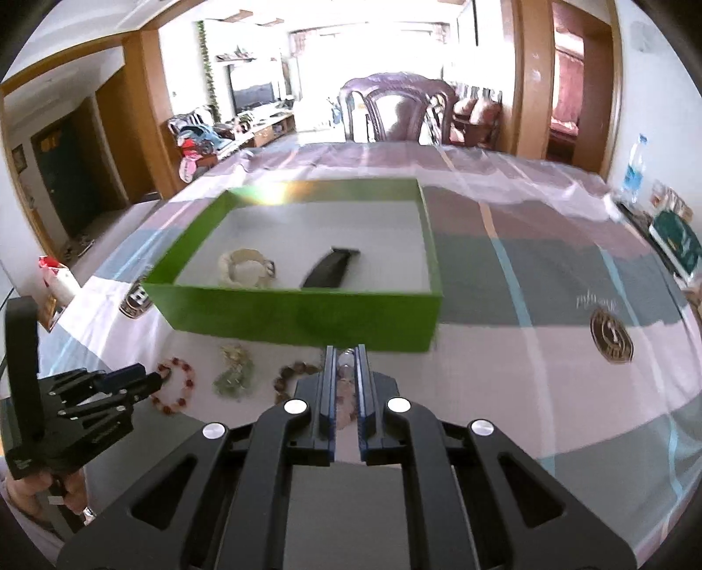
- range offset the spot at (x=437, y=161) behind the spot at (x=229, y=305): 35.9 centimetres.
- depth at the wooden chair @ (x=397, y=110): 86.4 centimetres.
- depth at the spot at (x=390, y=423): 7.4 centimetres.
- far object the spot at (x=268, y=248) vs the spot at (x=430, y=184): The spot at (x=430, y=184).
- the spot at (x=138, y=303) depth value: 30.0 centimetres.
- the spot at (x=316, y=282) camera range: 24.7 centimetres.
